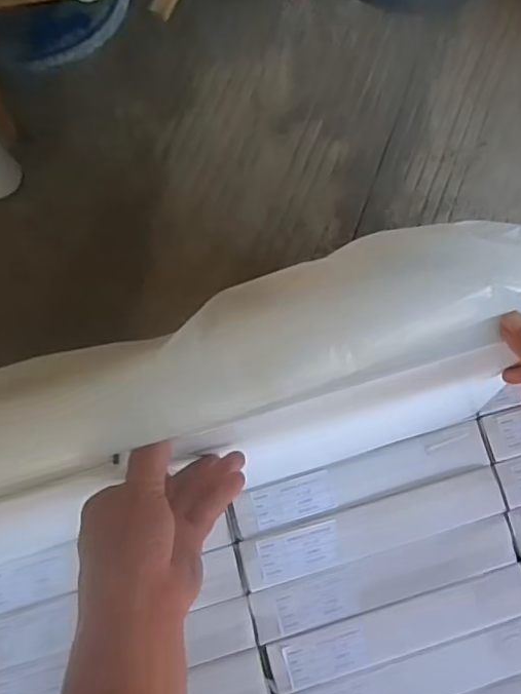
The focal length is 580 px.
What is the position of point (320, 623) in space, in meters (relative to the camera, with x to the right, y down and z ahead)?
(0.075, 0.324, 0.632)

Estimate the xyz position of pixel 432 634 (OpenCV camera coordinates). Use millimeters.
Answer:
(206, 345, 620)

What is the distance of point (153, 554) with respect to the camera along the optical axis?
32.9cm

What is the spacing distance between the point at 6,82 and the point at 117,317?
55.7 centimetres

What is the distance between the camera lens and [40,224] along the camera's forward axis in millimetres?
1357

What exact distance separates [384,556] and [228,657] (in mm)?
209

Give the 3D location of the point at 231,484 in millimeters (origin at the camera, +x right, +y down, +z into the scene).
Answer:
(-14, 103, 416)

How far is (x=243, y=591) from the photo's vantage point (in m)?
0.658

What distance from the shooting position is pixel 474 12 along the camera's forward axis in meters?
1.425

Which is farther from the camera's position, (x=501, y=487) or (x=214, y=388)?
(x=501, y=487)

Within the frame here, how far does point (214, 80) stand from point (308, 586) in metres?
1.170

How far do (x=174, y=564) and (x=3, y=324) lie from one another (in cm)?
106.4

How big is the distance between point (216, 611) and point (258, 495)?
0.452 ft

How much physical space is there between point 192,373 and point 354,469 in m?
0.375

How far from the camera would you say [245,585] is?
65.9cm

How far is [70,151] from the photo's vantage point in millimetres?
1411

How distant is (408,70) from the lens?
139.0 centimetres

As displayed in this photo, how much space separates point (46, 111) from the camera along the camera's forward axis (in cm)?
142.9

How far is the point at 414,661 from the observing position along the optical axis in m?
0.613
